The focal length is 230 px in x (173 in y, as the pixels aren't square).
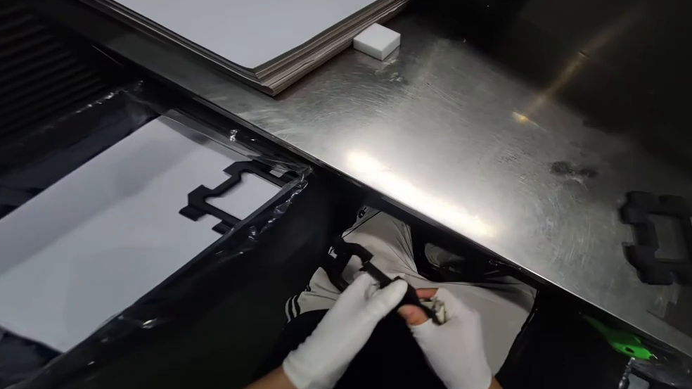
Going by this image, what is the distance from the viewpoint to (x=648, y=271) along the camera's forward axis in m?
0.206

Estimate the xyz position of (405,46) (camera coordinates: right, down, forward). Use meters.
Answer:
(0.097, -0.325, 0.380)

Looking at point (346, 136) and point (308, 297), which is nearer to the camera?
point (346, 136)

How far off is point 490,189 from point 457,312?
212 mm

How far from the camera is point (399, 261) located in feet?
1.503

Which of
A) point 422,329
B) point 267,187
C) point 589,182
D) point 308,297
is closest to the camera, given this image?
point 422,329

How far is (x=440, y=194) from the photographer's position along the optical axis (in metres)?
0.292

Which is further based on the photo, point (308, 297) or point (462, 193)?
point (308, 297)

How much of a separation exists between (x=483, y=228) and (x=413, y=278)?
23.0cm

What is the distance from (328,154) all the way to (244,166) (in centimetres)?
26.8

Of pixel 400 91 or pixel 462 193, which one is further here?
pixel 400 91

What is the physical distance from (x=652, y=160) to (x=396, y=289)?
54.2 centimetres

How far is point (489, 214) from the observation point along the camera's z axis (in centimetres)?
27.7

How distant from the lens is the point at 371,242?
488 millimetres

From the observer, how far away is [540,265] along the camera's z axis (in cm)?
25.0

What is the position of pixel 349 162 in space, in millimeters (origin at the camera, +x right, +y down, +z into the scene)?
(7, -57, 327)

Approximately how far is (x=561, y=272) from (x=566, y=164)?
0.226 meters

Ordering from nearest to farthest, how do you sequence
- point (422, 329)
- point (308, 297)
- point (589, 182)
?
point (422, 329) → point (589, 182) → point (308, 297)

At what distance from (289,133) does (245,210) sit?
0.783 ft

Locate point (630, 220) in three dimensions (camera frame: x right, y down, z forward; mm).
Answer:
(436, 54, 233)

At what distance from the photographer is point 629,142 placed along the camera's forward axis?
0.940ft

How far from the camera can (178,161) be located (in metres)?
0.581

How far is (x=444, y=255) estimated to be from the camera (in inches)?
27.78
